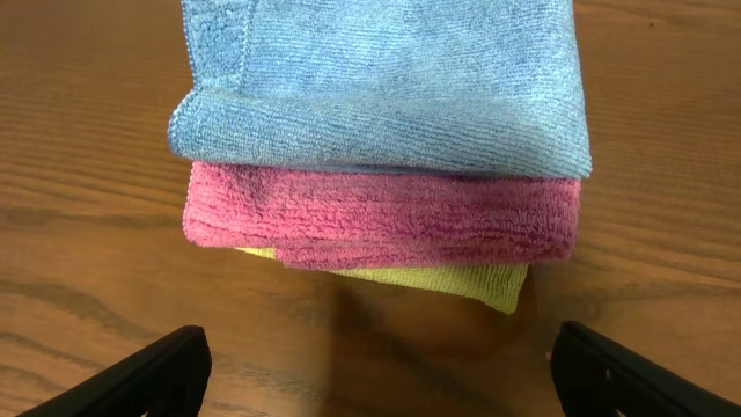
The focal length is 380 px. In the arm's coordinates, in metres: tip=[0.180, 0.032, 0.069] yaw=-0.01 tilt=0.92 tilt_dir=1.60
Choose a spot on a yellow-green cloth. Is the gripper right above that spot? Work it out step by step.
Yellow-green cloth: pixel (462, 284)
Spot straight below the gripper: (380, 366)
Error right in the picture ≈ 0.037 m
Error up in the picture ≈ 0.032 m
Picture right, in the arm's axes = (cos(yaw), sin(yaw)) = (cos(-0.01), sin(-0.01)) = (1.000, -0.010)
Picture up, in the arm's axes = (-sin(yaw), cos(yaw)) = (0.010, 1.000)
Move = error right * picture right + error up * picture up = 0.037 * (1.000, -0.010) + 0.032 * (0.010, 1.000) = (0.037, 0.032) m
New position = tip + move = (0.180, 0.032) + (0.037, 0.032) = (0.217, 0.064) m
Length of the move = sqrt(0.037^2 + 0.032^2) = 0.049 m
Lined up (within 0.02 m)? 0.049 >= 0.02, so no
